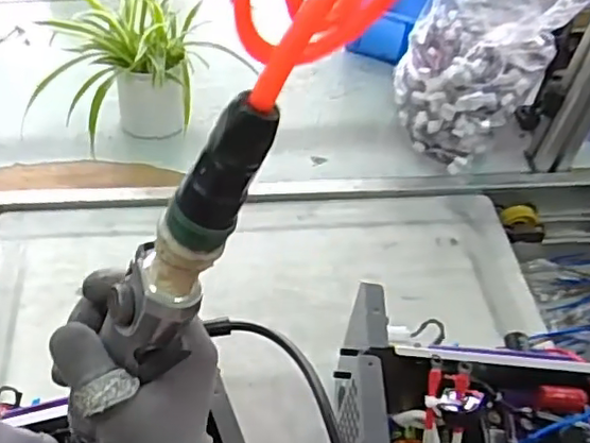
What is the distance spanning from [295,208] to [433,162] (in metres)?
0.190

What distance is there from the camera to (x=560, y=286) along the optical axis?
828 mm

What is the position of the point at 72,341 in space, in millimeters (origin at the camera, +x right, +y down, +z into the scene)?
(-107, 57, 284)

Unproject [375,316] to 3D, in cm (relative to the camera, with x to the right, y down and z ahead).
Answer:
(5.7, 7.4, 49.2)

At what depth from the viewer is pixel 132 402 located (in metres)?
0.281

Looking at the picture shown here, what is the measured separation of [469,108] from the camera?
0.788 metres

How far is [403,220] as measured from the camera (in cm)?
79.0

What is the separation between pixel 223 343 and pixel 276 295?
0.082m

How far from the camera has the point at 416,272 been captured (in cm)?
73.7

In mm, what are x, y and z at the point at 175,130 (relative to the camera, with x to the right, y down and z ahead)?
(-159, -113, 829)

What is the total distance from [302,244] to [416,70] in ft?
0.827

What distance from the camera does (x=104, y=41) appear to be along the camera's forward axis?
2.533 feet

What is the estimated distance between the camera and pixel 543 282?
83.8 centimetres

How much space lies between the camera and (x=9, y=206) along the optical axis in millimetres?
766

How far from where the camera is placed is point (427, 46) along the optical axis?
2.693ft
